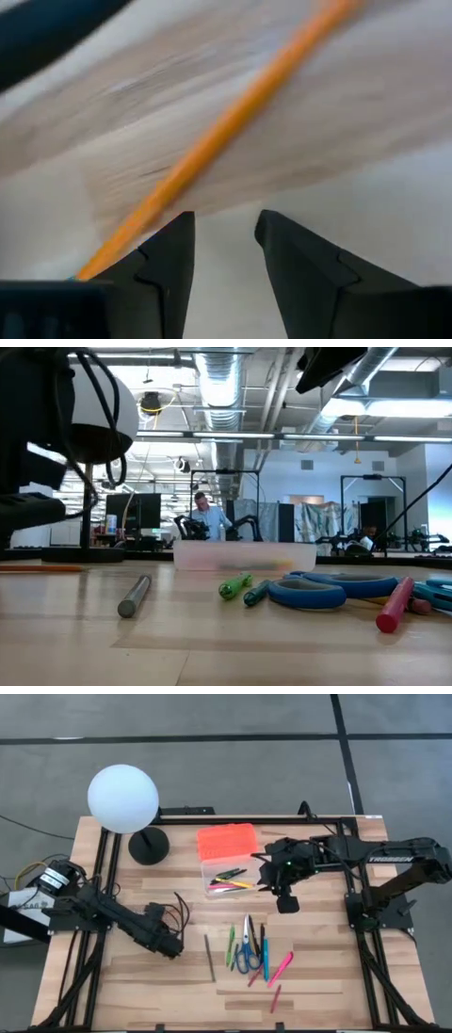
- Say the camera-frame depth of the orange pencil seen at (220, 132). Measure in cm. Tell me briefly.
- Around 10.6 cm.
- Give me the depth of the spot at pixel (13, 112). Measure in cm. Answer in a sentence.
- It's about 12.2 cm away.
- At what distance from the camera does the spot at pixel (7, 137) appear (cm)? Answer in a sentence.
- It's 12.3 cm away.
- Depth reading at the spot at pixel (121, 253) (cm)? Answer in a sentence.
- It's 11.7 cm away.
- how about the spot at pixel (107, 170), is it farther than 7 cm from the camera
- Yes
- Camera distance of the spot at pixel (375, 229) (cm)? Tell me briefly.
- Around 10.1 cm.
